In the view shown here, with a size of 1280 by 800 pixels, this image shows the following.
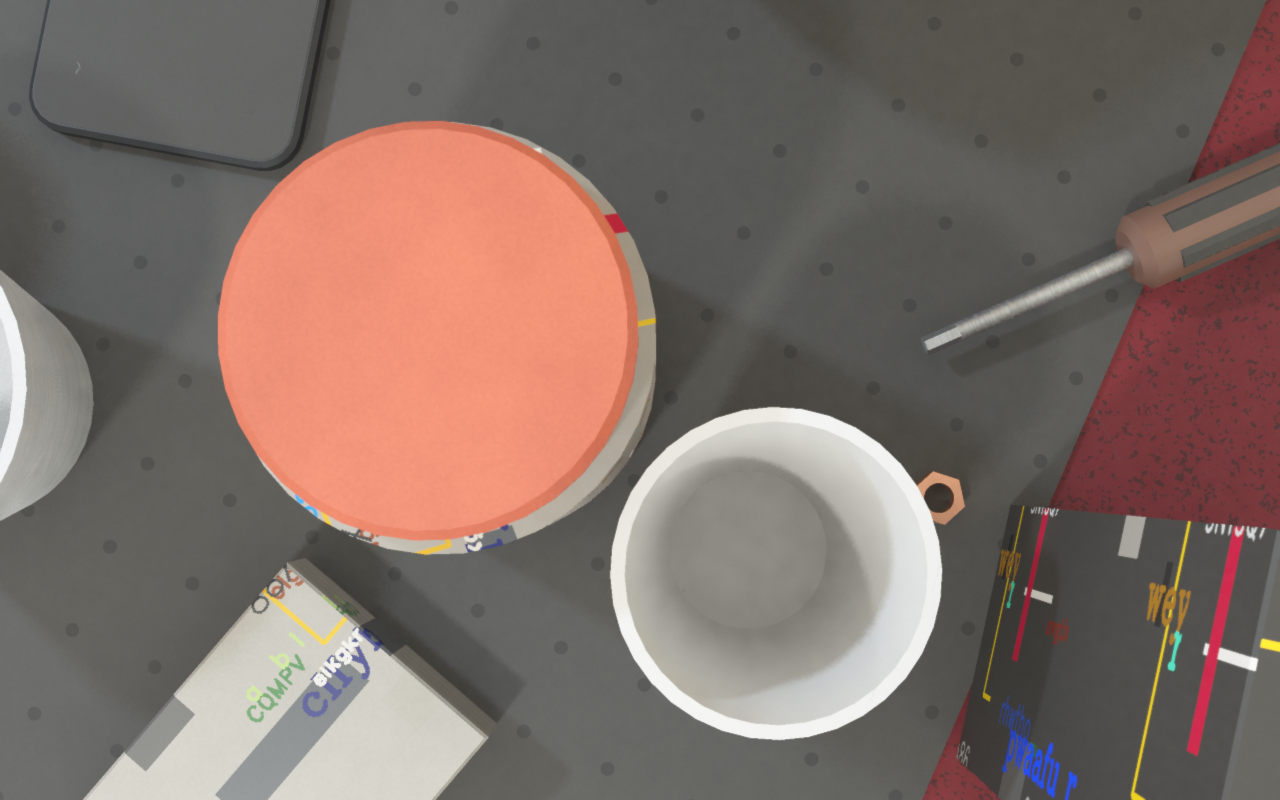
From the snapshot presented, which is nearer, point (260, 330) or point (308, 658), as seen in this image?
point (260, 330)

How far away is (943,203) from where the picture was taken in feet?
1.533

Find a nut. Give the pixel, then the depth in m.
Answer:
[953, 493], 0.457 m

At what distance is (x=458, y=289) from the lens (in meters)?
0.323

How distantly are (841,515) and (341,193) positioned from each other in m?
0.167

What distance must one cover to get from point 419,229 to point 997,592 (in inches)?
8.25

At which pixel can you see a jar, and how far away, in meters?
[438,337], 0.323 meters

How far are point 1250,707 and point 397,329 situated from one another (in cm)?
16.6

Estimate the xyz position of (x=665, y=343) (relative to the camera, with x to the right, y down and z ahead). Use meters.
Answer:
(0.007, -0.016, 0.466)

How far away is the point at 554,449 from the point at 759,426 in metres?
0.059

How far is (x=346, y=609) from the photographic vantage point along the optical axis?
44.4 centimetres

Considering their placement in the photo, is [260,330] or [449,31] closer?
[260,330]

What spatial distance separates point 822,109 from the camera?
1.538ft

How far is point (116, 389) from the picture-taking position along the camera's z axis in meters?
0.467

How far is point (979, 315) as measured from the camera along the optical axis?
45.2 centimetres

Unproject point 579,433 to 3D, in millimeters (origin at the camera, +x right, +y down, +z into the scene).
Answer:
(-12, 6, 322)

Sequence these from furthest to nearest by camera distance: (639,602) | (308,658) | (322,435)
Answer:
1. (308,658)
2. (639,602)
3. (322,435)

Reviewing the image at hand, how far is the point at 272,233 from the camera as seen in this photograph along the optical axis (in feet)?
1.062

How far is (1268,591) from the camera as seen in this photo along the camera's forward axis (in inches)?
10.40
